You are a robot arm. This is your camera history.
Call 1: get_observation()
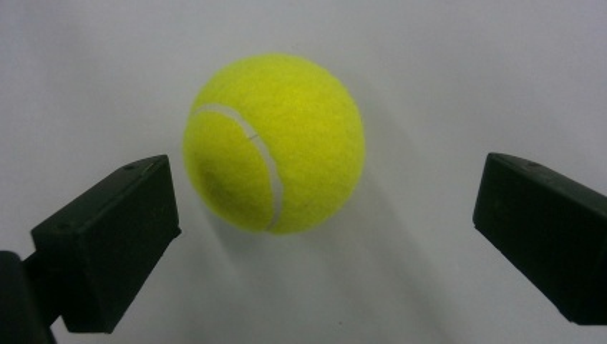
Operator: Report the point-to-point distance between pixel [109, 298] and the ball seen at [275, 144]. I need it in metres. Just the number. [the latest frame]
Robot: 0.053
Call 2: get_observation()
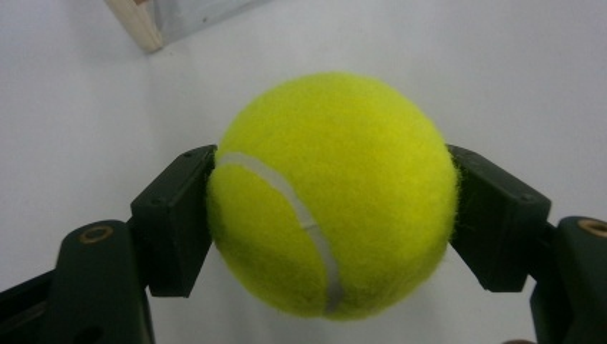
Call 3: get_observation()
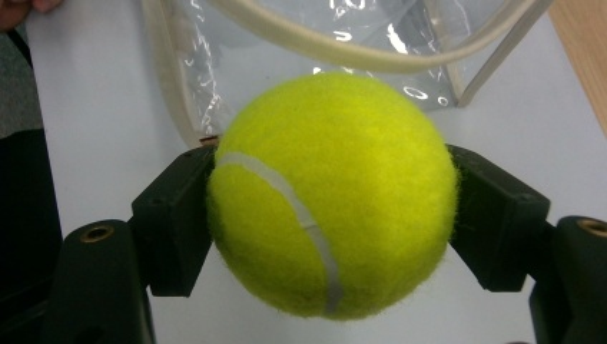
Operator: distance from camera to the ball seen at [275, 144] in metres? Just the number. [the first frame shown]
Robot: 0.090
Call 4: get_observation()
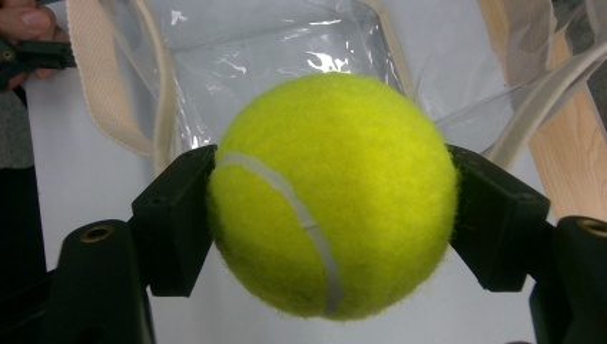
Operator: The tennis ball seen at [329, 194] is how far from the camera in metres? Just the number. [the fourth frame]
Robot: 0.069
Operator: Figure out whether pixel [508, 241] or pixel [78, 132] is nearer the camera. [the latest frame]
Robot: pixel [508, 241]
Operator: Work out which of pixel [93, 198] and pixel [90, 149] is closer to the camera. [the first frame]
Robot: pixel [93, 198]
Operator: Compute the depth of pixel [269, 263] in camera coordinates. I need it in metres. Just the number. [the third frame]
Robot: 0.075
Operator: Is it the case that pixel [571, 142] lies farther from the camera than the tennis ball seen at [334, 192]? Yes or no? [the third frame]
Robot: Yes
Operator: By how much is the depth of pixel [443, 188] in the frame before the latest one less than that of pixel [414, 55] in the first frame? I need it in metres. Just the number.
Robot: 0.086
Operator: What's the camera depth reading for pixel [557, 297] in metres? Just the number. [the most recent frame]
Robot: 0.064
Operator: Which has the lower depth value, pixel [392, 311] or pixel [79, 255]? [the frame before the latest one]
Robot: pixel [79, 255]
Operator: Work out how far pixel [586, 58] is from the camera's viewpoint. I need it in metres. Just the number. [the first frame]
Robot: 0.164
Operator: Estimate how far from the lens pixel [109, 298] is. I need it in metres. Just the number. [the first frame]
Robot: 0.063
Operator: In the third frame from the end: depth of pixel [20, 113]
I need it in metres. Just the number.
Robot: 0.170
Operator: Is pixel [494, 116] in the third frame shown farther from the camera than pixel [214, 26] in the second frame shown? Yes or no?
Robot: Yes
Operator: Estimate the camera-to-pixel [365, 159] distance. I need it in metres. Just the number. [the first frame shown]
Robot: 0.154
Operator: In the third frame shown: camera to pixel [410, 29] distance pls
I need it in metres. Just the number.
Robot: 0.298
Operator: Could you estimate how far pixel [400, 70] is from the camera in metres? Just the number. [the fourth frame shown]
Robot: 0.327
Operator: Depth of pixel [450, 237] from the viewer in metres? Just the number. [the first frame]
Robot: 0.147
